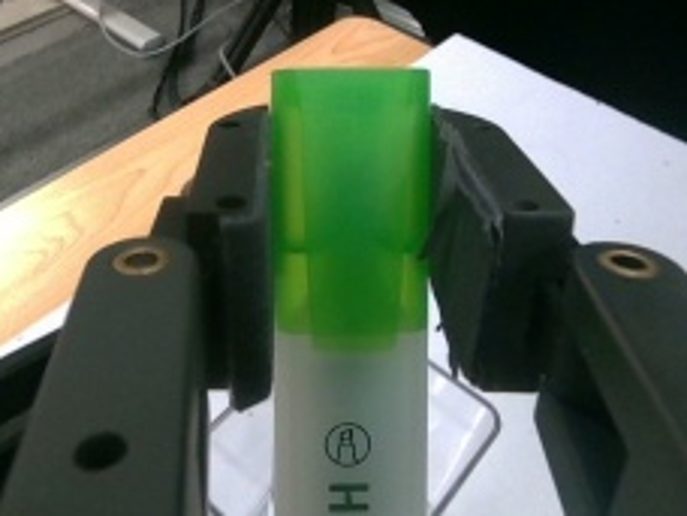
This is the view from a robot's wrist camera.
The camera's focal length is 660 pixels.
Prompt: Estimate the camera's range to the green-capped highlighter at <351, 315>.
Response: 10.3cm

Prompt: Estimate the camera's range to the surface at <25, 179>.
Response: 127.1cm

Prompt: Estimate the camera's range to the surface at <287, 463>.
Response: 10.4cm

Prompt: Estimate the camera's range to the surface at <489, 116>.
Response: 46.3cm

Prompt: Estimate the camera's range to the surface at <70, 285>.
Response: 35.4cm

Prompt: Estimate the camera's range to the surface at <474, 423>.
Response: 21.4cm

